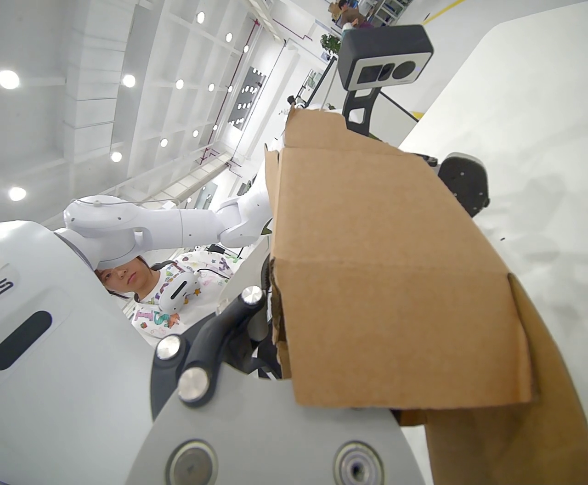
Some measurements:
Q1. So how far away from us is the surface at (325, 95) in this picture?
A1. The camera sees the surface at (325, 95) at a depth of 55.8 inches.

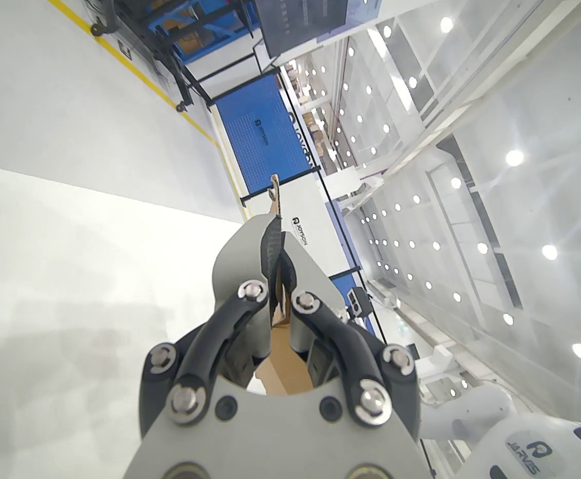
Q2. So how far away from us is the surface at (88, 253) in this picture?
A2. The camera sees the surface at (88, 253) at a depth of 10.0 inches.

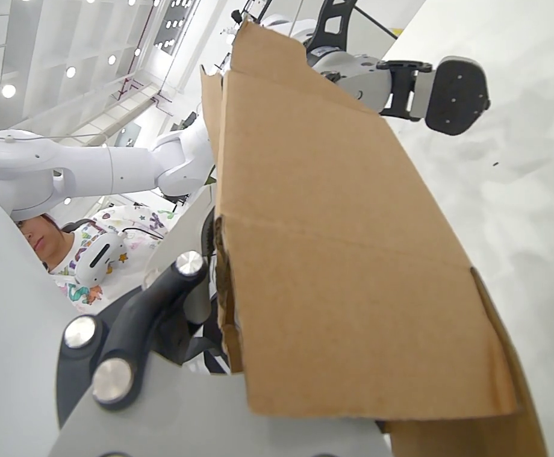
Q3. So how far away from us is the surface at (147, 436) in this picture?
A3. The camera sees the surface at (147, 436) at a depth of 2.1 inches.

